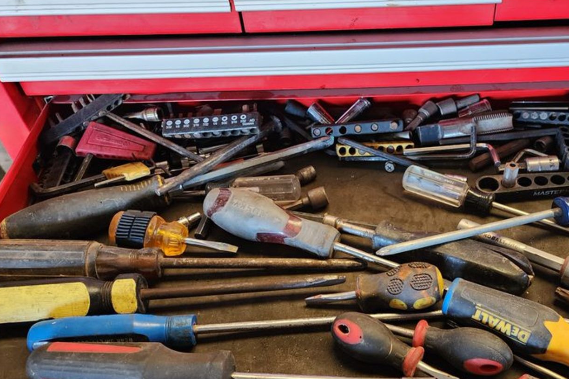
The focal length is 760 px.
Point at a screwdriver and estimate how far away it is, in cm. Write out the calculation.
Position in the image: (175, 329)
Endpoints: (26, 336), (439, 314)
Size in pixels = √((439 - 26)² + (336 - 314)²) = 414 px
True size ≈ 27.0 cm
Distance from the camera = focal length · true size / size in pixels = 760 · 27.0 / 414 = 49.6 cm
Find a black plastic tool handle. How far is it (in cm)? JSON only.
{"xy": [131, 371], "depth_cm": 46.2}
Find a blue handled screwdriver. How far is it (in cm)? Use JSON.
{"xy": [559, 211], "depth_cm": 56.6}
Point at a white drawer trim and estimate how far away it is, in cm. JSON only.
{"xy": [369, 53], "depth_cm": 59.2}
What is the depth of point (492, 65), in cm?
60.4
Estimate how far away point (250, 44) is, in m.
0.590
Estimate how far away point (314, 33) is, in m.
0.599
